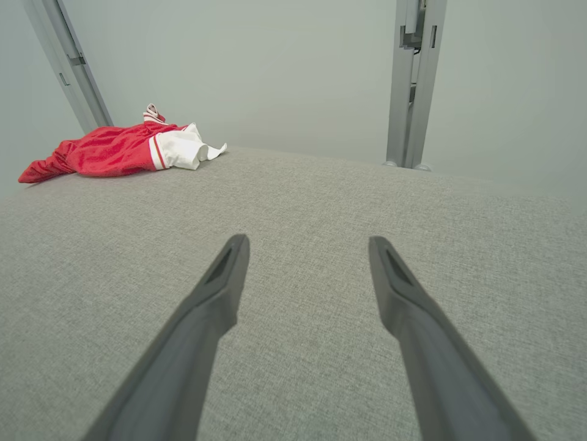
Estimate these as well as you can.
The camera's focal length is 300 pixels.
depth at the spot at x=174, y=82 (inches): 33
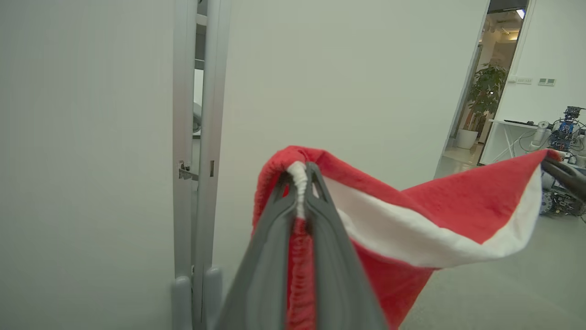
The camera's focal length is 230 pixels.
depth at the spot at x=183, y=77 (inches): 15
